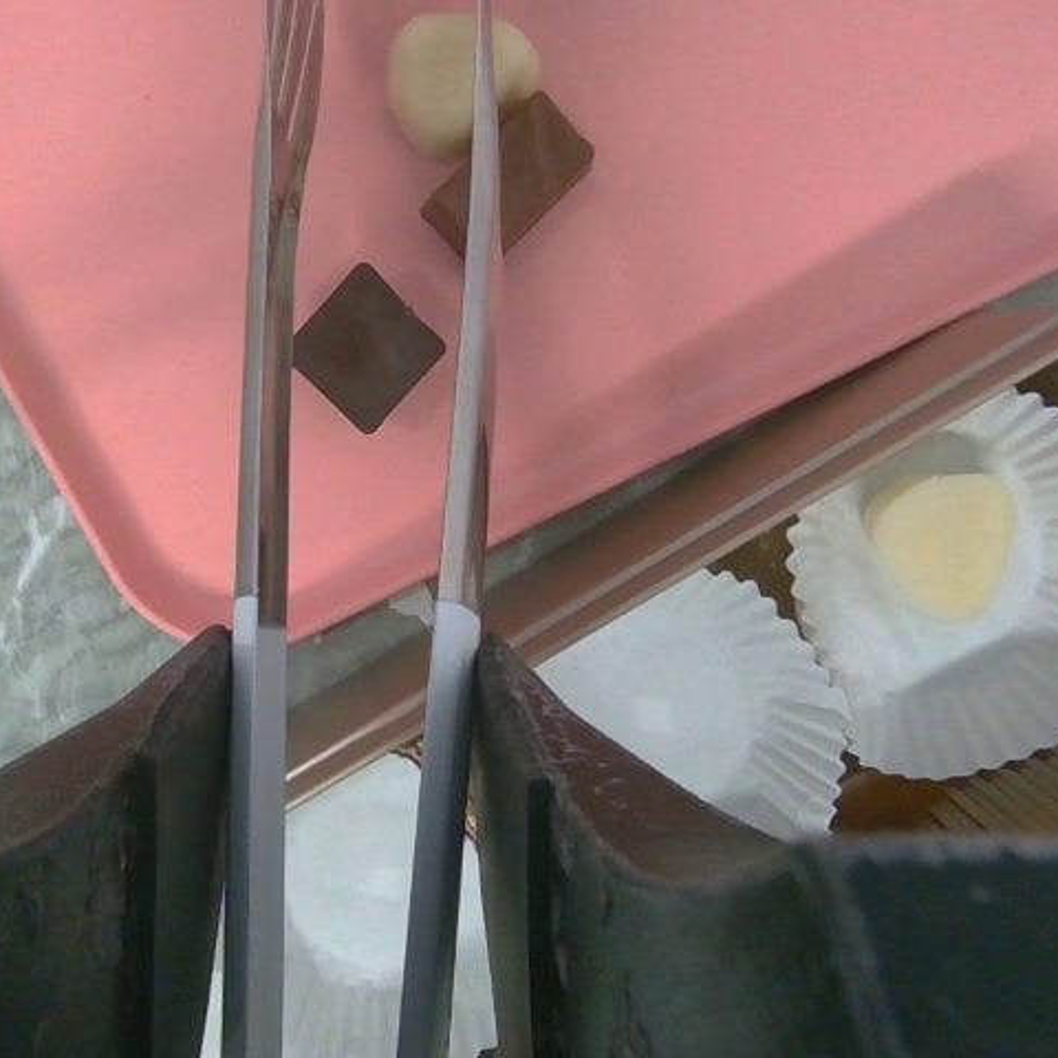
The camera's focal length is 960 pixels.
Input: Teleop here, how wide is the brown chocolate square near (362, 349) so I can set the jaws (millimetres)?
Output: 26
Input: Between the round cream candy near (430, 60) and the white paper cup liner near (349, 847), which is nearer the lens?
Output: round cream candy
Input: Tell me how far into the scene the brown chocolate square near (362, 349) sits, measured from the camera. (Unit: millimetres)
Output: 208
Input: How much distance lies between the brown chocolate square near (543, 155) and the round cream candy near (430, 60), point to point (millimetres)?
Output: 31
